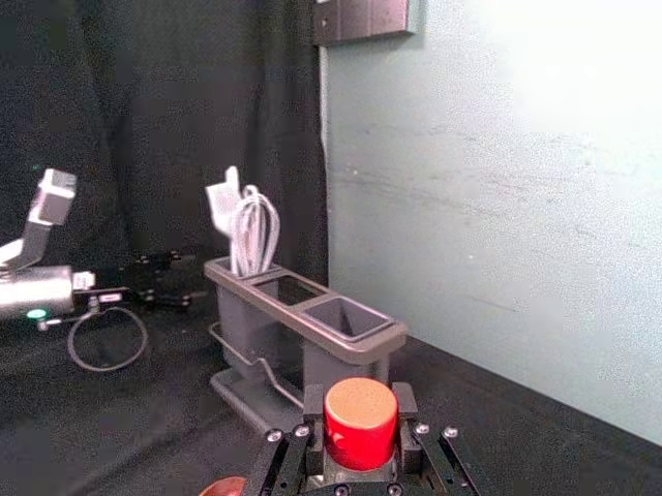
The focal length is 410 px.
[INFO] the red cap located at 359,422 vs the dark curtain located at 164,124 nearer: the red cap
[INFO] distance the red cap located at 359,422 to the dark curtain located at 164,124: 35.2 inches
